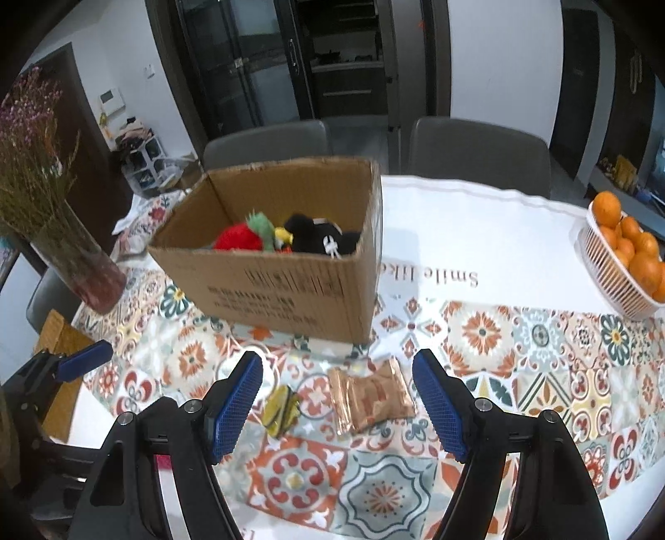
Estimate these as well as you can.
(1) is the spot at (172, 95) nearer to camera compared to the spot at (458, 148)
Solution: No.
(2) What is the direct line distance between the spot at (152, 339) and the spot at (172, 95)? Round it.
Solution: 163cm.
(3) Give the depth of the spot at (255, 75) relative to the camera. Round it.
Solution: 103cm.
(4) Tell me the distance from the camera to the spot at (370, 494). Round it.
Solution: 19cm.
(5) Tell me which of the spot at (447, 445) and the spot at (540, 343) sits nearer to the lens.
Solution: The spot at (447, 445).
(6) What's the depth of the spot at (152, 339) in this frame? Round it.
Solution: 33cm.
